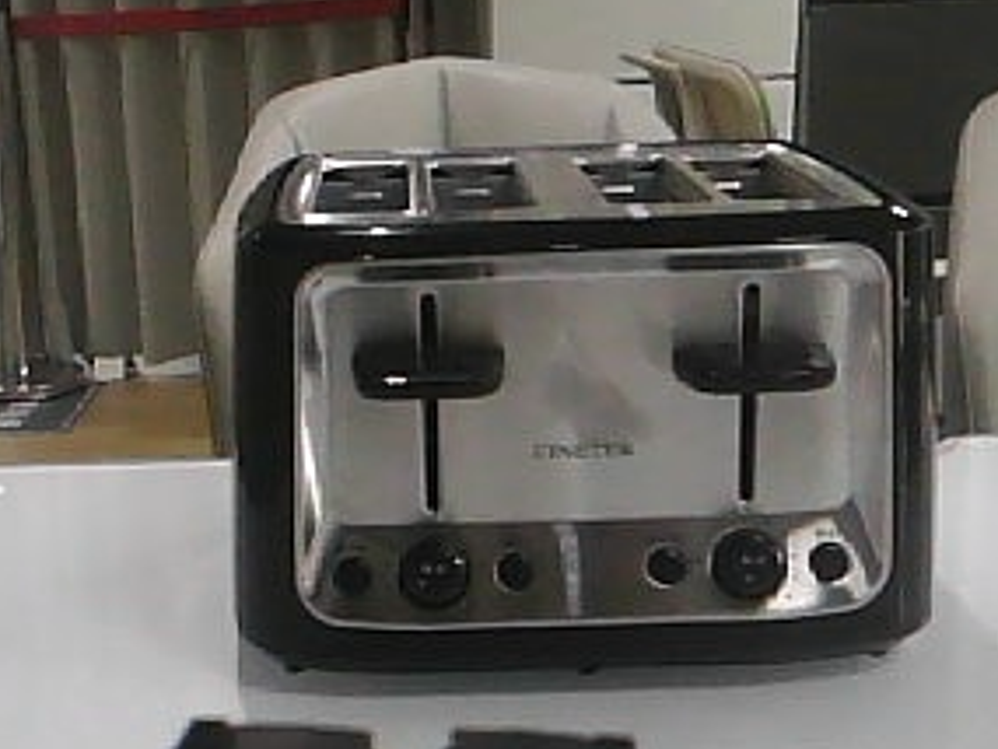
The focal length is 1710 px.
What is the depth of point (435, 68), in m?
1.653
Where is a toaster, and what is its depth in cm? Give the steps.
Location: (586, 407)
Endpoints: (236, 412), (933, 399)
Size in the image = sqrt((933 - 236)^2 + (412 - 399)^2) = 697 px
Real size: about 25.5 cm
Distance from the camera = focal length * real size / size in the image = 1710 * 25.5 / 697 = 62.6 cm
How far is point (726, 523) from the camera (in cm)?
63.2
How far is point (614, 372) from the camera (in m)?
0.616
